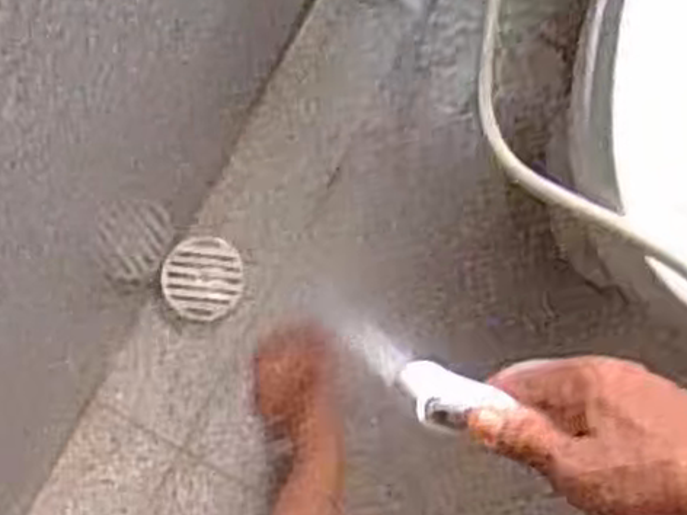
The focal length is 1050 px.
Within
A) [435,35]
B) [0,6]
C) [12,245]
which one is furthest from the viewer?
[435,35]

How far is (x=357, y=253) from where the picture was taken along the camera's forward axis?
1.083 m

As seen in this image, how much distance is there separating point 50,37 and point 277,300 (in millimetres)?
670

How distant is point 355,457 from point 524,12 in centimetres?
46.1

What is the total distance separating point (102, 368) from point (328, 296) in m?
0.241

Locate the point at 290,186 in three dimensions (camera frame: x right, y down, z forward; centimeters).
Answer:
(-5.6, -7.2, 109.0)

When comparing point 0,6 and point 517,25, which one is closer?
point 0,6

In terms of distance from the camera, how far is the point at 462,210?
3.591ft

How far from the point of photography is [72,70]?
0.451 meters

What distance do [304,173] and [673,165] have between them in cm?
42.8

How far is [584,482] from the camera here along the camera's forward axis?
45.3cm

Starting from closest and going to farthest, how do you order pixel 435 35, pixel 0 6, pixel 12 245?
pixel 0 6
pixel 12 245
pixel 435 35

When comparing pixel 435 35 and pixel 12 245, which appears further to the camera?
pixel 435 35

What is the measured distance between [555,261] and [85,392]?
1.587 feet

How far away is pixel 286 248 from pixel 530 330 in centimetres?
25.4

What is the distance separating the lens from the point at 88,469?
1030 millimetres

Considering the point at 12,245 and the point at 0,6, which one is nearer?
the point at 0,6

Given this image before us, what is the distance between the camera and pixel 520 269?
1.067m

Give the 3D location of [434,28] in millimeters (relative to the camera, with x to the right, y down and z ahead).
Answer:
(88, -229, 1110)

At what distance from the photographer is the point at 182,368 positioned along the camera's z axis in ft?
3.450

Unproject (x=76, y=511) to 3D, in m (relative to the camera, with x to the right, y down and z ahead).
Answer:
(-0.272, 0.259, 1.026)

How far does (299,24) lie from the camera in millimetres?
1099

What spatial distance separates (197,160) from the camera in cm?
106.7
